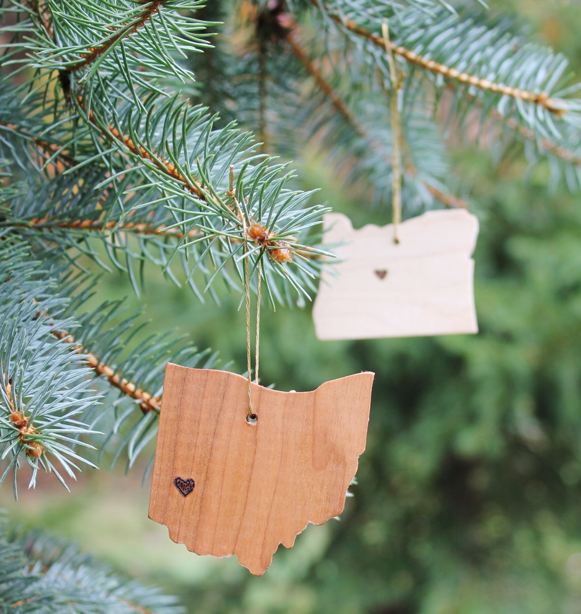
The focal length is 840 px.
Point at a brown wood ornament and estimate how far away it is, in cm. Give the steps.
Pixel: (252, 460)
Endpoints: (149, 501), (367, 420)
Apparent span = sqrt((367 - 149)^2 + (501 - 420)^2) = 233 px
Physical span ≈ 7.9 cm
Depth = focal length * physical span / apparent span = 840 * 7.9 / 233 = 28.5 cm
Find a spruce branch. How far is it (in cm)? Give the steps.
Pixel: (357, 125)
Endpoints: (286, 39), (466, 207)
Apparent span = sqrt((466 - 286)^2 + (207 - 39)^2) = 246 px
Physical span ≈ 13.8 cm
Depth = focal length * physical span / apparent span = 840 * 13.8 / 246 = 47.1 cm
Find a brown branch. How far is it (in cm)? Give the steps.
Pixel: (204, 194)
Endpoints: (79, 102), (315, 255)
Apparent span = sqrt((315 - 79)^2 + (255 - 102)^2) = 281 px
Physical span ≈ 9.2 cm
Depth = focal length * physical span / apparent span = 840 * 9.2 / 281 = 27.5 cm
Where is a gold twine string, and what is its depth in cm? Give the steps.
Pixel: (246, 298)
Endpoints: (232, 167), (256, 417)
Apparent span = sqrt((256 - 232)^2 + (417 - 167)^2) = 251 px
Physical span ≈ 8.3 cm
Depth = focal length * physical span / apparent span = 840 * 8.3 / 251 = 27.8 cm
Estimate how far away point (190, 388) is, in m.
0.283
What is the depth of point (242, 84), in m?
0.444
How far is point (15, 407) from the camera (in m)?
0.248
